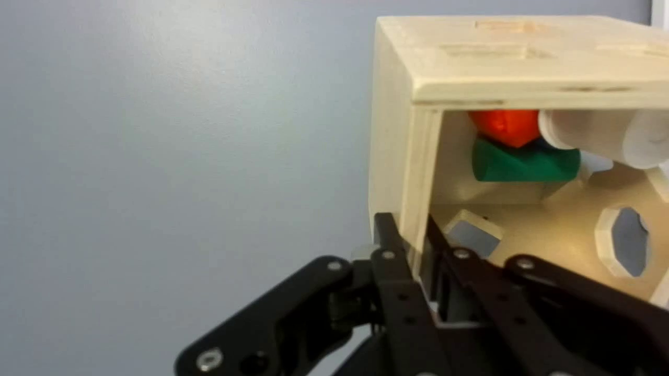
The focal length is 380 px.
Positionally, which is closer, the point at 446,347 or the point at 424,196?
the point at 446,347

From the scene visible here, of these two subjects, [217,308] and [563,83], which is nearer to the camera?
[563,83]

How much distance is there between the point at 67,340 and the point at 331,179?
0.366m

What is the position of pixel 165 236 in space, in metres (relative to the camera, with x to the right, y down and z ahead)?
(-0.191, 0.052, 0.429)

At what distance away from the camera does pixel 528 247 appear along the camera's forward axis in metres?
0.237

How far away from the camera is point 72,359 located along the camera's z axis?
45.7 centimetres

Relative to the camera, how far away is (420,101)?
0.374 feet

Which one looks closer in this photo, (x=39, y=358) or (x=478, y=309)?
(x=478, y=309)

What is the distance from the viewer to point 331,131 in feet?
1.332

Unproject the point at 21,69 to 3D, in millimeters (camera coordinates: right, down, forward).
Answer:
(-339, -130, 413)

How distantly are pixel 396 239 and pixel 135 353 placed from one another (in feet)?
1.466

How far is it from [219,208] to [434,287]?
0.329 metres

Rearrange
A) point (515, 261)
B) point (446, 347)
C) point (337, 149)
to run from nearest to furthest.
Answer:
1. point (446, 347)
2. point (515, 261)
3. point (337, 149)

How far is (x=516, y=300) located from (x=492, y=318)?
1.1 cm

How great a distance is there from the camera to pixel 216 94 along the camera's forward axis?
1.346ft

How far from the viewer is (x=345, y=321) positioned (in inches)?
4.81

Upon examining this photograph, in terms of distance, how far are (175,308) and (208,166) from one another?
17.1cm

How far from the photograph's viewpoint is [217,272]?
433 millimetres

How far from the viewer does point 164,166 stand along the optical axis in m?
0.420

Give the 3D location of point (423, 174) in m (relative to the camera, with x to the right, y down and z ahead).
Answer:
(0.029, -0.005, 0.127)

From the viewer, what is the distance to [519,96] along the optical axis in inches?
4.41

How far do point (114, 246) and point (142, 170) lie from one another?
0.305ft

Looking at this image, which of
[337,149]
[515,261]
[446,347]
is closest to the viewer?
[446,347]
